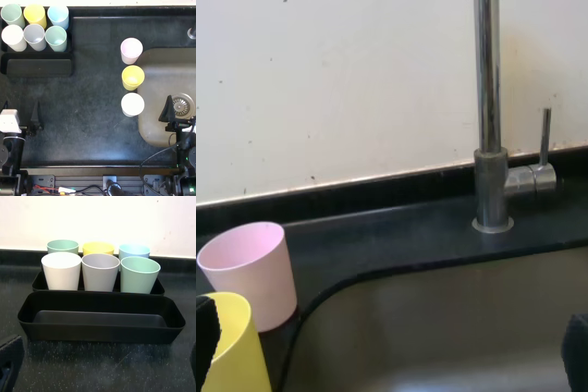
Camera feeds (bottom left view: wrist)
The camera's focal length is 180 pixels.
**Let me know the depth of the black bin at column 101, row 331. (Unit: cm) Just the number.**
26.6

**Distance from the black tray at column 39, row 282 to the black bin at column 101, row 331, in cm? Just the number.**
19.2

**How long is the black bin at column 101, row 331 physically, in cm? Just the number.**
26.5

